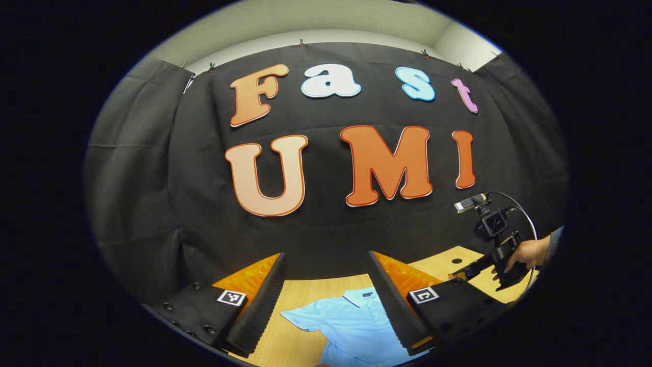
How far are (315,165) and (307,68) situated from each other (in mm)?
545

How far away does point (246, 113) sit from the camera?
22.69 inches

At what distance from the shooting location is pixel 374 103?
554mm

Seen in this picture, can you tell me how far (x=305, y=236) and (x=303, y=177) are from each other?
26.4 cm

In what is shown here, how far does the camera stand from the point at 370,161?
0.561m

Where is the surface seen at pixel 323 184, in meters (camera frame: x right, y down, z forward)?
(-0.007, -0.012, 0.584)

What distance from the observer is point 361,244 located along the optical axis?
61.6 centimetres

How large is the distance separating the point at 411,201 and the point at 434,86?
0.689 meters

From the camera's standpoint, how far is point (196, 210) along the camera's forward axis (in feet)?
1.818

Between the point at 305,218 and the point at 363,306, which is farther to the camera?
the point at 305,218

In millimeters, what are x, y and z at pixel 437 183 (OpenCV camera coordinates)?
(456, -21, 554)

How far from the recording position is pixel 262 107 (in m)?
0.573

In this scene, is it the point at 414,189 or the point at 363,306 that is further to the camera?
the point at 414,189

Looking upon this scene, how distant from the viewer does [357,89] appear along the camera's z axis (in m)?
0.551

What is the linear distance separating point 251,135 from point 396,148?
1.880 ft

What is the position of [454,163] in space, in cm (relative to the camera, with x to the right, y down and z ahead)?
(56.5, -11.8, 54.3)

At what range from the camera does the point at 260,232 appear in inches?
24.31

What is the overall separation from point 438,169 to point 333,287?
707 mm

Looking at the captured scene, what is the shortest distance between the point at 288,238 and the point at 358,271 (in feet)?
1.170

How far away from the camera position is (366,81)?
0.556m
